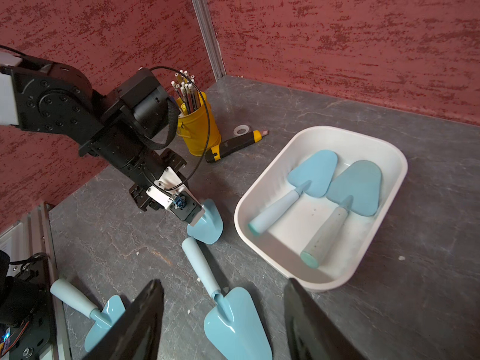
- Distance of the white storage box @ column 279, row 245 from the lens? Answer in meters.
- 0.320 metres
- In which direction and by how much should the end effector translate sideways to align with the blue shovel @ column 233, row 325? Answer in meters.
- Right: 0.015 metres
- how far ahead of the gripper tips is the blue shovel @ column 233, row 325 along its axis
Answer in meters.
- 0.088 metres
- Should the hand be moved left or right to match up with the white storage box?
- Right
- In this wrist-cam shot, should you move up or down to point straight at the blue shovel @ column 233, row 325?
- Down
